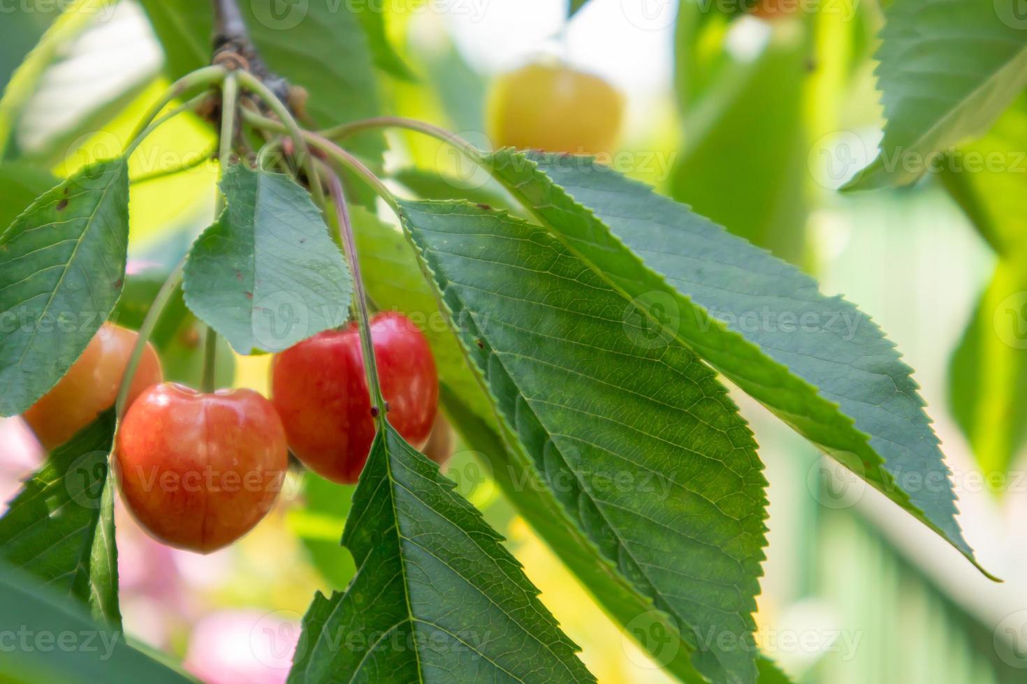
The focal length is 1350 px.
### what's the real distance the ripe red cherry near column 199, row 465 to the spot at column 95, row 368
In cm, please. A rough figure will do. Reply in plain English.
That's roughly 2 cm.

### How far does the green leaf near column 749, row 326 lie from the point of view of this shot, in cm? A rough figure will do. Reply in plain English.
Approximately 15 cm.

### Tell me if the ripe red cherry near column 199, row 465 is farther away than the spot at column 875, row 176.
No.

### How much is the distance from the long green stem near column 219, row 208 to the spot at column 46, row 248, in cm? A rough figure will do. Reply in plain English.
roughly 3 cm

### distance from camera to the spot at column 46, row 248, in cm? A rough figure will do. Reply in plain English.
Approximately 15 cm.

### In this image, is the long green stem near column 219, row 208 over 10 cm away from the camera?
Yes.

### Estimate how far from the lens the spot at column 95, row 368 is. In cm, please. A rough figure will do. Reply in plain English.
The depth is 17 cm.

